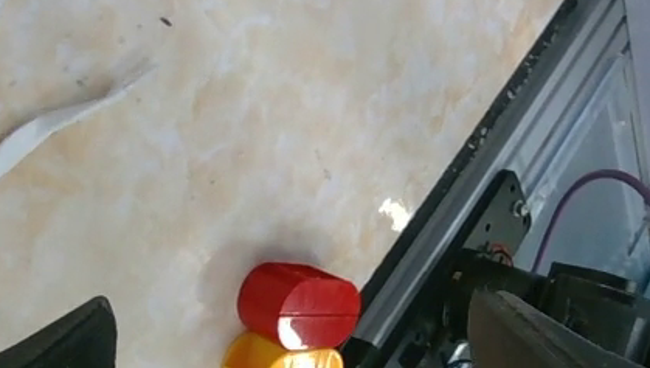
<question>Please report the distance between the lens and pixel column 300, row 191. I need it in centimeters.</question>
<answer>About 36.7 cm</answer>
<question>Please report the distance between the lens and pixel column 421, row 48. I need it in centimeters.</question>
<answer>About 42.0 cm</answer>
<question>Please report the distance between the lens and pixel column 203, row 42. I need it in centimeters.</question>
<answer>About 30.2 cm</answer>
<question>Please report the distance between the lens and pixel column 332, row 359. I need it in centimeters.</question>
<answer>About 36.6 cm</answer>
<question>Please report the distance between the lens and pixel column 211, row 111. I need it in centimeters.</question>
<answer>About 31.3 cm</answer>
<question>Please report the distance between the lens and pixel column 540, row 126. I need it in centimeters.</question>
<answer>About 55.1 cm</answer>
